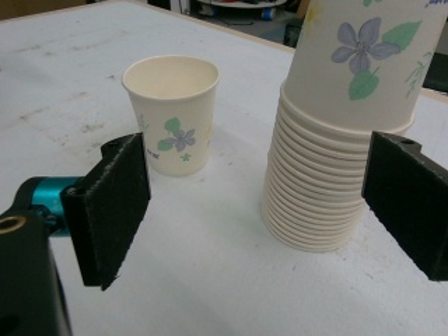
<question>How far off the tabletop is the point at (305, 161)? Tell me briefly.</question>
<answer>Its height is 75 mm.</answer>
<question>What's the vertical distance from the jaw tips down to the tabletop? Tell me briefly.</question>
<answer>The tips are 101 mm up.</answer>
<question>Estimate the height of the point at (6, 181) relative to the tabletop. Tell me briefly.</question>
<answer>It's 0 mm up.</answer>
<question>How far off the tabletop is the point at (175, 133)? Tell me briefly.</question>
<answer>Its height is 49 mm.</answer>
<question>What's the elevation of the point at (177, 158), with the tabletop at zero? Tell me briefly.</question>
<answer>It's 22 mm up.</answer>
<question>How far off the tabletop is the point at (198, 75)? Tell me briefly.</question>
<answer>It's 68 mm up.</answer>
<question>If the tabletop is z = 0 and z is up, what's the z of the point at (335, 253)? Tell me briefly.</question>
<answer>It's 0 mm up.</answer>
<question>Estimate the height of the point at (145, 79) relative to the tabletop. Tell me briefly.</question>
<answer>It's 68 mm up.</answer>
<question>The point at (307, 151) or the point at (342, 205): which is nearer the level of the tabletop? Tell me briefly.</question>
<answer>The point at (342, 205) is lower.</answer>
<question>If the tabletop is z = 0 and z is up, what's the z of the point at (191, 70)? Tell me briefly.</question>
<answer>It's 70 mm up.</answer>
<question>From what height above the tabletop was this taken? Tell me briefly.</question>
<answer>The camera is at 180 mm.</answer>
